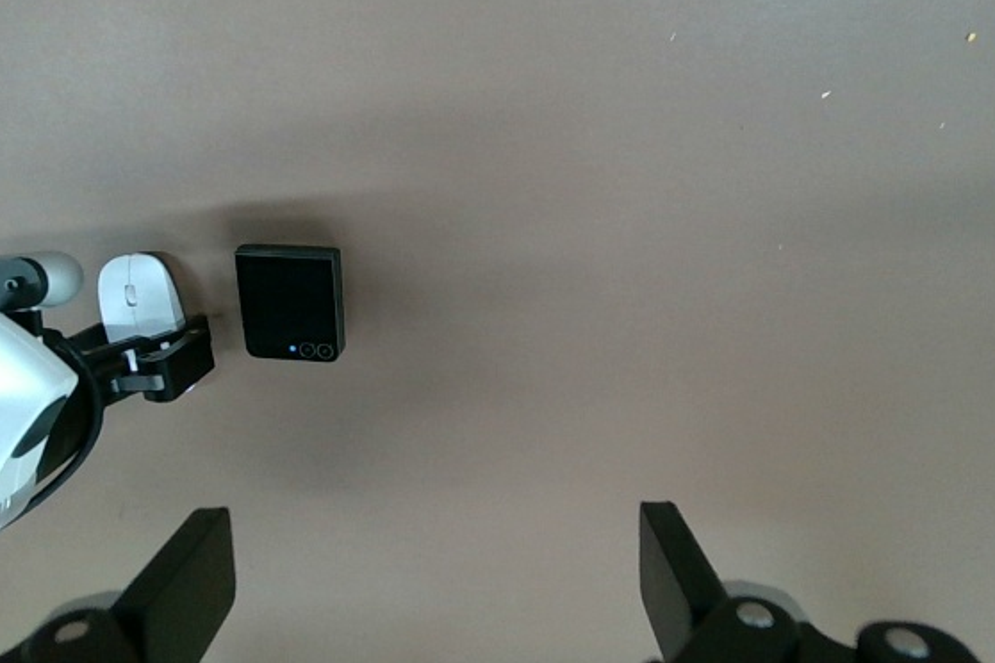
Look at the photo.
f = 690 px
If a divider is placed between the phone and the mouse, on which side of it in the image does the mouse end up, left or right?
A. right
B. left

B

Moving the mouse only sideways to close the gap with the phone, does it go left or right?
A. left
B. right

B

